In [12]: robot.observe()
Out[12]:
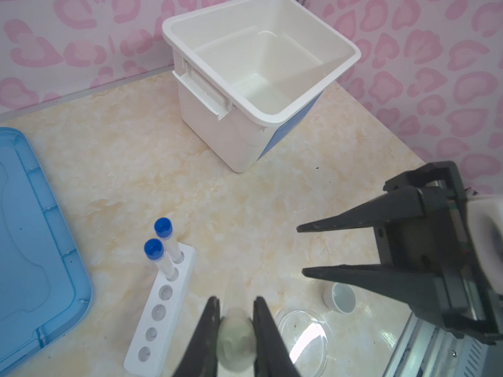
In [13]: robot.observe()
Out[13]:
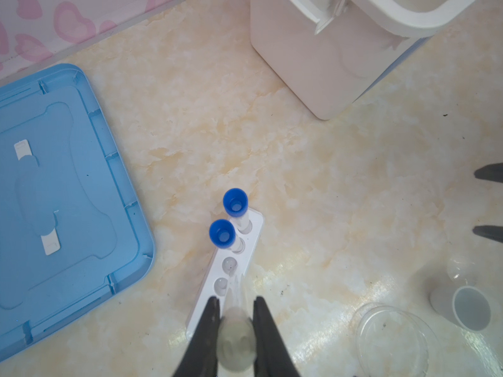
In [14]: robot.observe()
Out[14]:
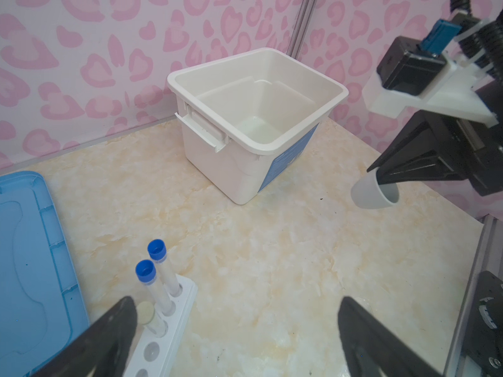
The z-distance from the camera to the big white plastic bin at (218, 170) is 40.7 cm.
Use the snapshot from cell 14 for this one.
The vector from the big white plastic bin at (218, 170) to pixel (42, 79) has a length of 35.4 cm.
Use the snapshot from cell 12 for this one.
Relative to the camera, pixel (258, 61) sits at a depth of 55.8 cm.
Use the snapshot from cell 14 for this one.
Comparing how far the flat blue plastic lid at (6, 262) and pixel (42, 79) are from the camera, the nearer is the flat blue plastic lid at (6, 262).
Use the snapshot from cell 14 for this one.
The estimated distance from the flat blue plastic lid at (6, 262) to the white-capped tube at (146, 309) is 29.7 cm.
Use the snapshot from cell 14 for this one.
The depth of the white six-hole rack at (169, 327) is 25.1 cm.
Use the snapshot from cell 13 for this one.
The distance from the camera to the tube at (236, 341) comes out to 7.2 cm.
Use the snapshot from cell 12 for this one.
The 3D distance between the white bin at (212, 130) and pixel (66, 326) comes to 34.0 cm.
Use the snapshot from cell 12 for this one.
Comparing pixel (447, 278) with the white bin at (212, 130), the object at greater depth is the white bin at (212, 130).
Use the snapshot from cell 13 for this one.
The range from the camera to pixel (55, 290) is 24.3 cm.
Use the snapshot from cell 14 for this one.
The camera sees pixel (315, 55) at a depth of 76.3 cm.
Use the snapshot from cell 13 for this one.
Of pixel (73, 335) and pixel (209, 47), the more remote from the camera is pixel (209, 47).
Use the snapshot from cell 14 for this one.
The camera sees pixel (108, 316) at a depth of 7.5 cm.
